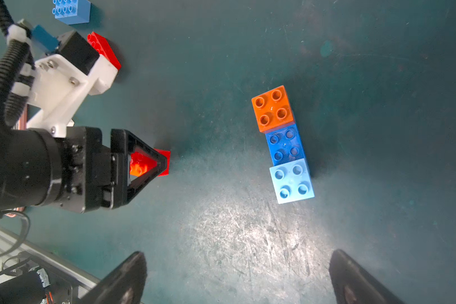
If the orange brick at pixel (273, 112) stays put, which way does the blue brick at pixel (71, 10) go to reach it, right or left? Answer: Right
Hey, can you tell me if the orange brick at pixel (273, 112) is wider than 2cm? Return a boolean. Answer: True
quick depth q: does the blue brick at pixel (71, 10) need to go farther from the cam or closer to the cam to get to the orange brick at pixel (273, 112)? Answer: Closer
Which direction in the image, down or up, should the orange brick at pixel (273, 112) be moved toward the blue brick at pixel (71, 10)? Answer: Up
